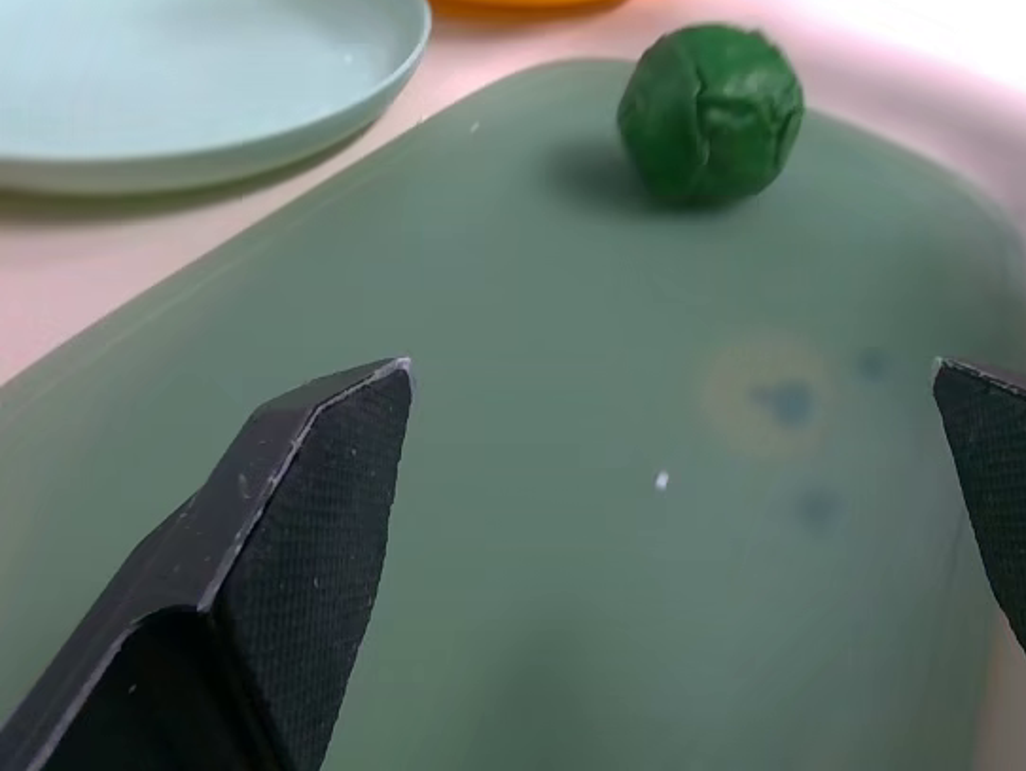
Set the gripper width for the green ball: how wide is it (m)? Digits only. 0.057
